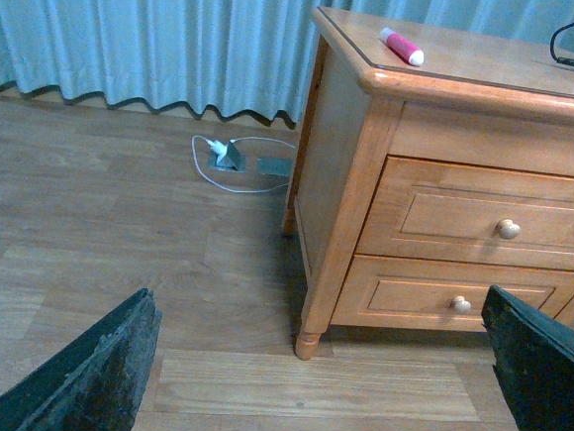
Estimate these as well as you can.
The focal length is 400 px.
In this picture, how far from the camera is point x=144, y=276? Roughly 32.0 in from the viewpoint.
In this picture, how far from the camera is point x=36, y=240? Roughly 33.4 in from the viewpoint.
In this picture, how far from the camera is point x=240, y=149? Roughly 53.8 in from the viewpoint.
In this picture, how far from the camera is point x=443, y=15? Roughly 52.8 in from the viewpoint.
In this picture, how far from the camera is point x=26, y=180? Roughly 39.9 in from the viewpoint.
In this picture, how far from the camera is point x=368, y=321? Roughly 25.1 in from the viewpoint.
